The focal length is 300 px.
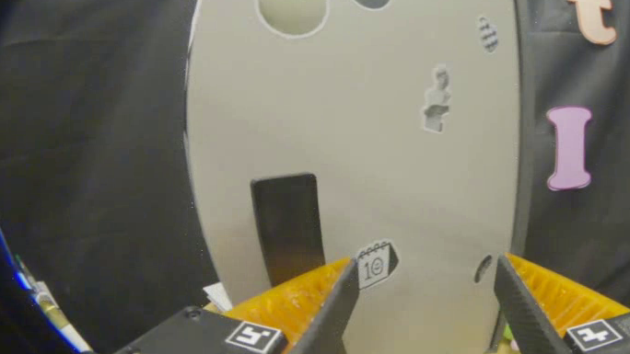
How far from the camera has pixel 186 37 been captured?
121.8 centimetres

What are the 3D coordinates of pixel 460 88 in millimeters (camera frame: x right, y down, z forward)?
(136, -98, 252)

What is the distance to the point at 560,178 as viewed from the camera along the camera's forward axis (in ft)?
2.39

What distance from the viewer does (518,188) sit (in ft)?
1.12

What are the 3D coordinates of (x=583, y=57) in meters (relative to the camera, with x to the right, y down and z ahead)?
(0.839, -0.455, 0.614)

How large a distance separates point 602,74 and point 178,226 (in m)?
1.81

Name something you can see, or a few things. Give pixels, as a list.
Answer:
- dark rectangular handle (290, 227)

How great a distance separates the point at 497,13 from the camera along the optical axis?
0.26m

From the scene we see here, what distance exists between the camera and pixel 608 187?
0.66 metres

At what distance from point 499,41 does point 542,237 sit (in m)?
0.88

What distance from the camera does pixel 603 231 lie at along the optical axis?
2.259 feet

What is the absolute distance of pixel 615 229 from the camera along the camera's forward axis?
66.2 centimetres

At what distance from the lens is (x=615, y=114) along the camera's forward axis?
60.0 cm

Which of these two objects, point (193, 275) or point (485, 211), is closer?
point (485, 211)

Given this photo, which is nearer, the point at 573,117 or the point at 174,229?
the point at 573,117

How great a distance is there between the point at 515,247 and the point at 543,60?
30.32 inches

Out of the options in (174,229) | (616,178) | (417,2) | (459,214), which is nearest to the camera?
(417,2)

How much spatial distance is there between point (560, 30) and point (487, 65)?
806 millimetres
